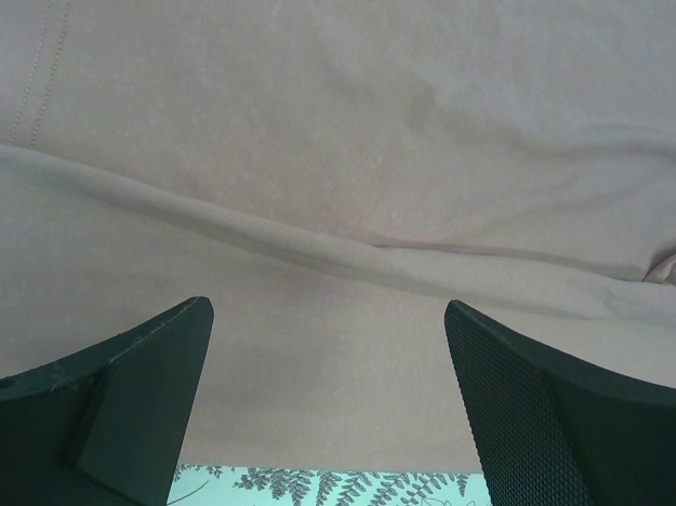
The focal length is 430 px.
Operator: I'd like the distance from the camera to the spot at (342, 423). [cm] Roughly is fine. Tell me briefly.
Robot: The spot at (342, 423) lies at roughly 22 cm from the camera.
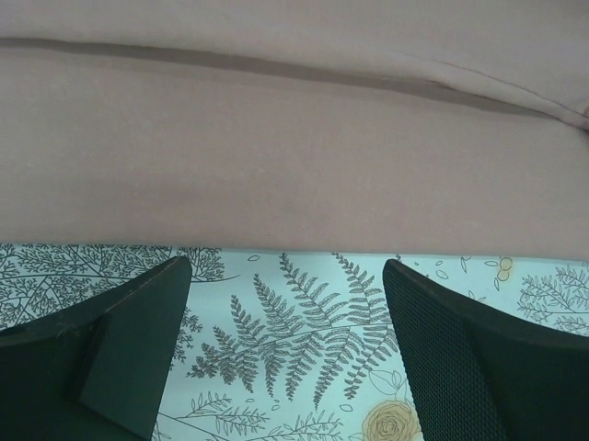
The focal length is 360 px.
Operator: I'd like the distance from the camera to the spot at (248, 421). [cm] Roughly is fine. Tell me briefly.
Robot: The spot at (248, 421) lies at roughly 22 cm from the camera.
